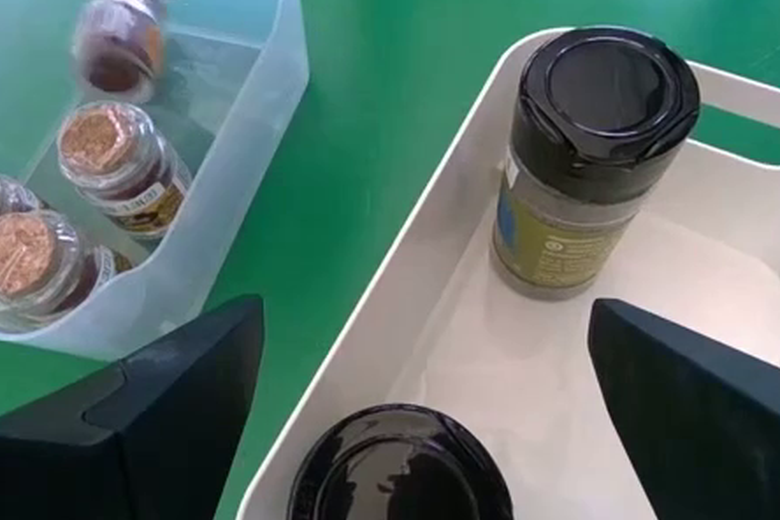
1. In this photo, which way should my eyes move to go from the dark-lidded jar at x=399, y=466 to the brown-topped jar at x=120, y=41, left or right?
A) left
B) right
A
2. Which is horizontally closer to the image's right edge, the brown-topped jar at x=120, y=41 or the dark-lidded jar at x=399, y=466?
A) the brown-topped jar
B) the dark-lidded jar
B
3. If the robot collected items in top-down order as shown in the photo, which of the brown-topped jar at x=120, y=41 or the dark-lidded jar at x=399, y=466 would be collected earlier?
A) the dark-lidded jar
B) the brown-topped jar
B
